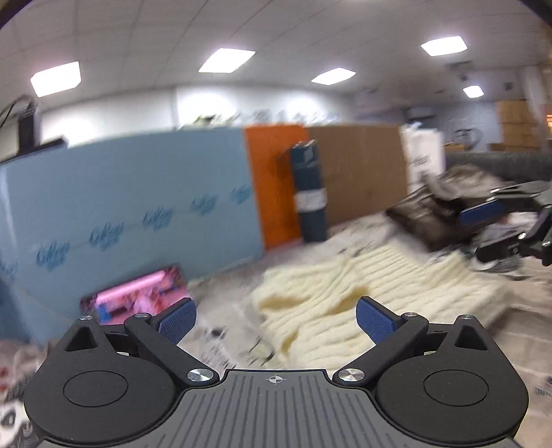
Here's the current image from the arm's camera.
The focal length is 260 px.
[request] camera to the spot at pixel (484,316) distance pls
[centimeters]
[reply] The camera is 17.5 cm from the spot at pixel (484,316).
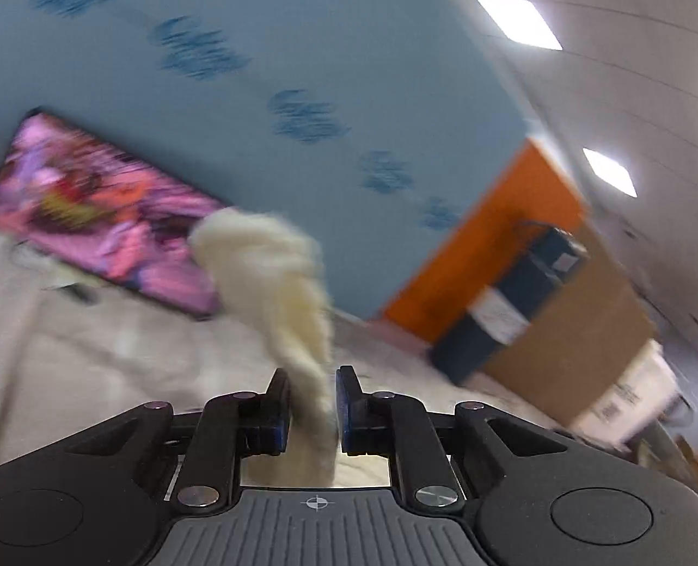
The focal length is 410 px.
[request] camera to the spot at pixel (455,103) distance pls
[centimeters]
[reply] The camera is 29.3 cm from the spot at pixel (455,103).
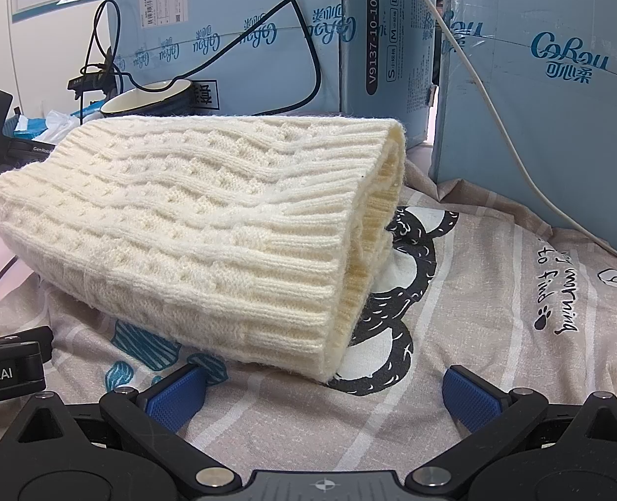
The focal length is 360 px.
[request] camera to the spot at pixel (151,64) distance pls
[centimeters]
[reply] The camera is 43.6 cm from the spot at pixel (151,64).
